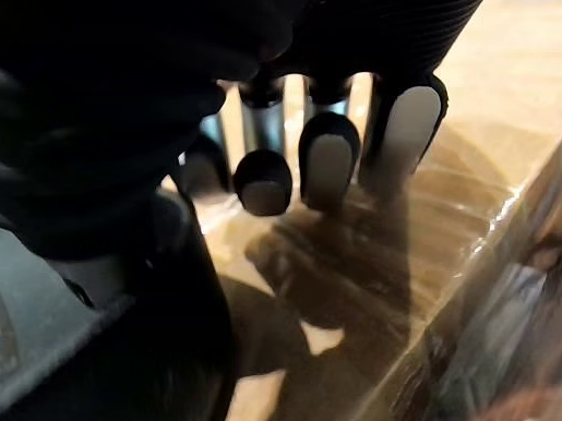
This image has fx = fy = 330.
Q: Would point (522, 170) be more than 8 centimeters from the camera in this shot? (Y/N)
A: Y
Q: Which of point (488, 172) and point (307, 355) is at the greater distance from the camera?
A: point (488, 172)
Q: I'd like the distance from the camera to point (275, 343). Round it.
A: 11 centimeters
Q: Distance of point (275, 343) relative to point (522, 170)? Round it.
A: 13 centimeters
